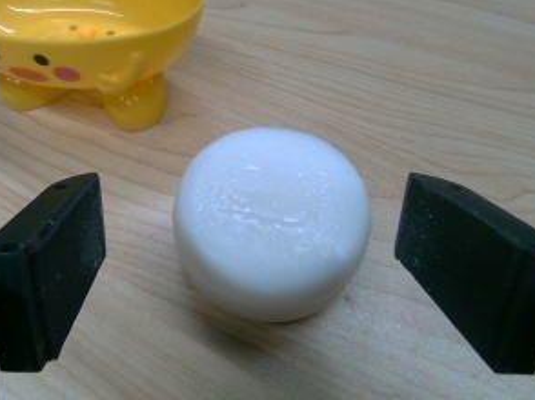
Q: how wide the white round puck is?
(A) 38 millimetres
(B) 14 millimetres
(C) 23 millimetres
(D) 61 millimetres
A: D
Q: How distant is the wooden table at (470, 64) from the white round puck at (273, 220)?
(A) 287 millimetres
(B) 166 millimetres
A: B
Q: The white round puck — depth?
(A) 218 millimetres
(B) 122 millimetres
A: B
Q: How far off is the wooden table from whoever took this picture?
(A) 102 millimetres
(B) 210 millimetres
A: B
